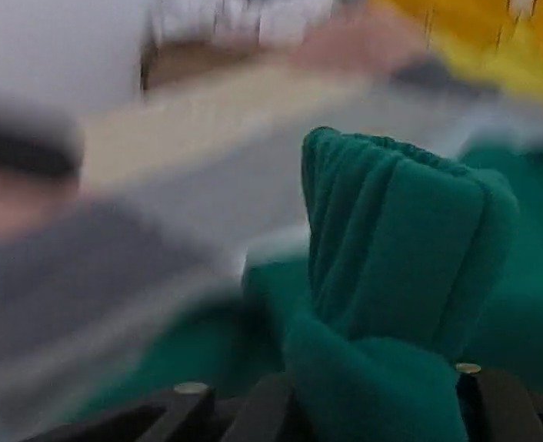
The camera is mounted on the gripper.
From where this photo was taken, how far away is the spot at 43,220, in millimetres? 496
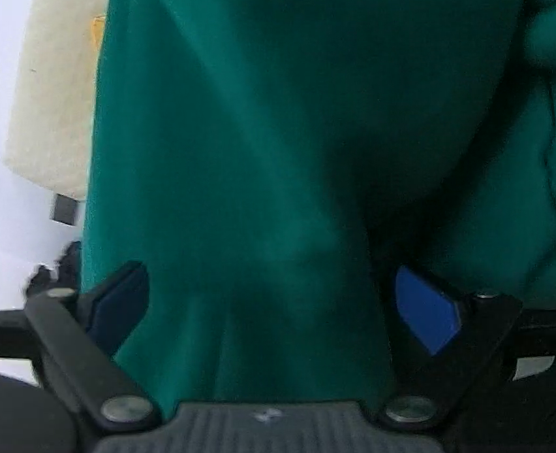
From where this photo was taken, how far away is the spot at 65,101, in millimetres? 1172
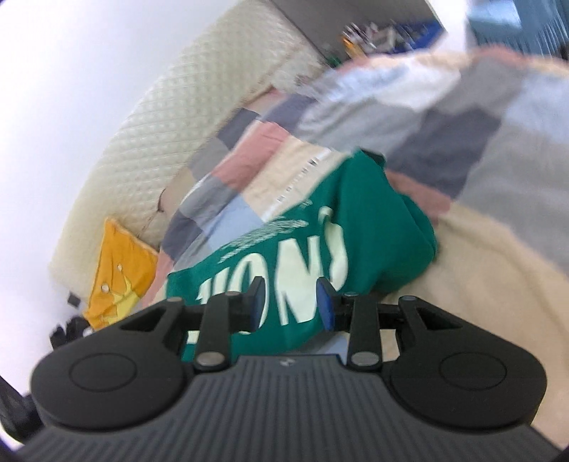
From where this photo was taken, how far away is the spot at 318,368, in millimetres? 54
